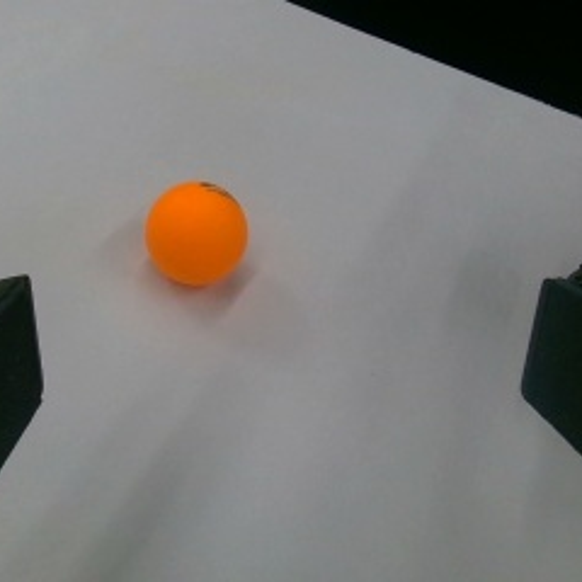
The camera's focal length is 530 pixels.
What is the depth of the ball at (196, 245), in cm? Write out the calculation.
Physical size ≈ 4.0 cm
Opposite edges: (196, 180), (196, 287)
Size in pixels = 287 - 180 = 107 px
Distance from the camera = focal length * physical size / size in pixels = 530 * 4.0 / 107 = 19.8 cm
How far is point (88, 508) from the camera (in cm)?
15.8
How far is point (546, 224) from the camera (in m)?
0.279
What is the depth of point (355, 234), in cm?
25.2
